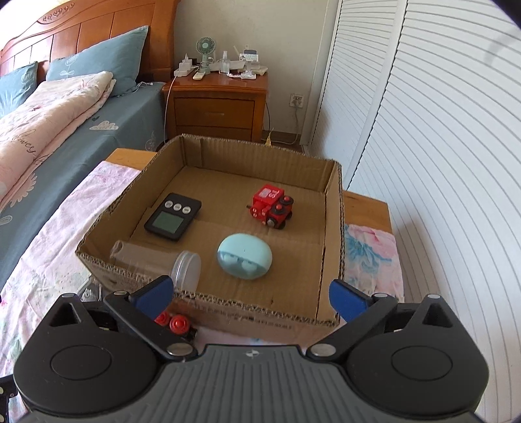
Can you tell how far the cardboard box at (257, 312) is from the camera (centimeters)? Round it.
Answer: That's 17 centimeters.
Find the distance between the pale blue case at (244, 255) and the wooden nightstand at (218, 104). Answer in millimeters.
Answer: It comes to 949 millimeters.
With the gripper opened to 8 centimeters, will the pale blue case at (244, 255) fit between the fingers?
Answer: yep
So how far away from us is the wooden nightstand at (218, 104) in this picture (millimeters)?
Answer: Estimated at 999 millimeters.
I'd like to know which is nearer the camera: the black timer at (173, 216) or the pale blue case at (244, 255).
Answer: The pale blue case is nearer.
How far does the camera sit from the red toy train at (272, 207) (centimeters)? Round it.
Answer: Somewhere near 30 centimeters.
